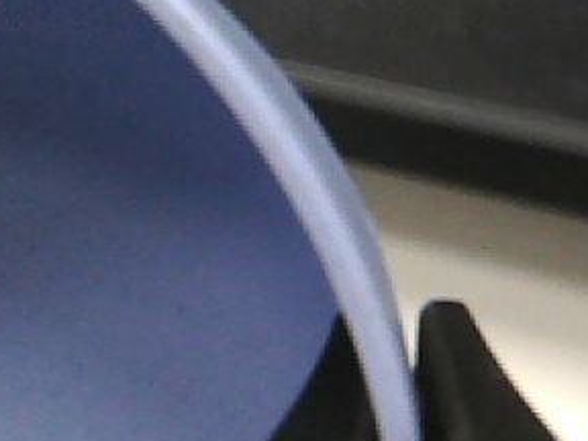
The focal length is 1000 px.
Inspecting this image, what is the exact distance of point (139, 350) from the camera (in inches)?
6.07

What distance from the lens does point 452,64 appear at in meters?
0.338

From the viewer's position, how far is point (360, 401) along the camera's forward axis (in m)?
0.093

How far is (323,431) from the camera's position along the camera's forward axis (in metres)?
0.088

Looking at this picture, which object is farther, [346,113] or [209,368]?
[346,113]

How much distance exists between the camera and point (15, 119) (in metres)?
0.147

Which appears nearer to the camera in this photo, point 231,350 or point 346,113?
point 231,350

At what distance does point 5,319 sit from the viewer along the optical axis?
0.159 m

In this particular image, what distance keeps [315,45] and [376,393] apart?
0.923 feet

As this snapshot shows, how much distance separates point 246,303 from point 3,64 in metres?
0.047

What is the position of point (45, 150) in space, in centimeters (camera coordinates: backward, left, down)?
(-14.8, 3.5, -1.0)

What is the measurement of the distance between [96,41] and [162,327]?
4.4 centimetres

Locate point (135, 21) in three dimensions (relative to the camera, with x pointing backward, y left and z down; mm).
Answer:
(-125, 20, -25)

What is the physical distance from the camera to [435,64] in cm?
34.1

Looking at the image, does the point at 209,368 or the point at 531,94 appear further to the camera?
the point at 531,94

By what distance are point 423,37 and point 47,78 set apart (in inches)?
8.94

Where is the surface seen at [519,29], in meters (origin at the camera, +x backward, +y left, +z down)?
(-0.337, -0.078, -0.066)

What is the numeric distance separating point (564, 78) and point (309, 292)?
0.693 feet

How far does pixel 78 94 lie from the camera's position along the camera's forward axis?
13.9cm

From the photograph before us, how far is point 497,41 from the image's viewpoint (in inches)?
13.26

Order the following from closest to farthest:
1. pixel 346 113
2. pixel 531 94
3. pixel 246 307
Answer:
pixel 246 307 < pixel 531 94 < pixel 346 113

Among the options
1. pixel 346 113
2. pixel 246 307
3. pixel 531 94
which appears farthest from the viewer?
pixel 346 113

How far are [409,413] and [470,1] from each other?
282 millimetres
